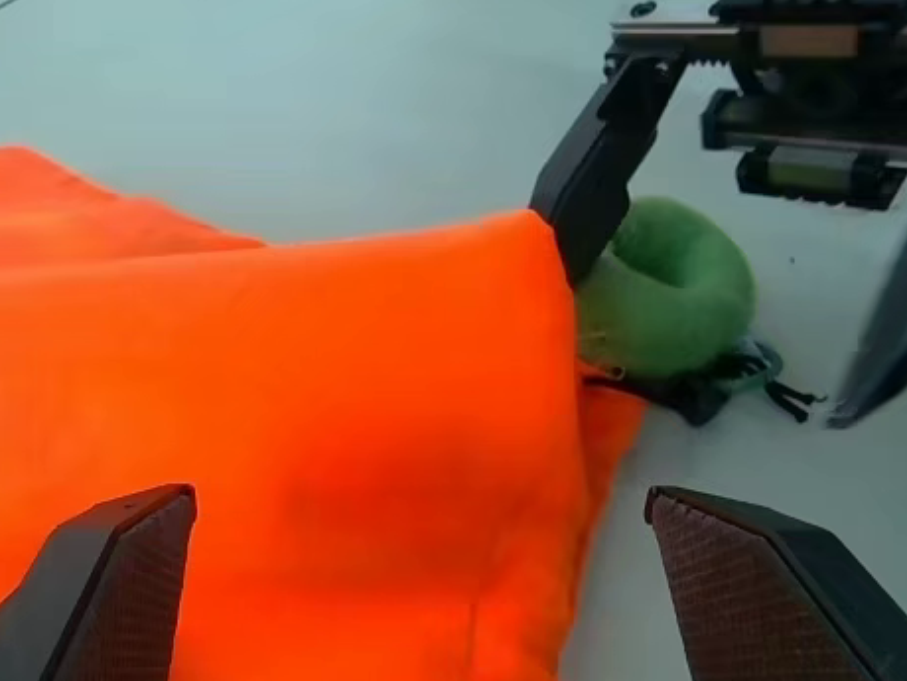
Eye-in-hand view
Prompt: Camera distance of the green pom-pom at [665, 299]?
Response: 19.6 centimeters, roughly.

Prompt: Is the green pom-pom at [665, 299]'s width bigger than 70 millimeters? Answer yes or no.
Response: No.

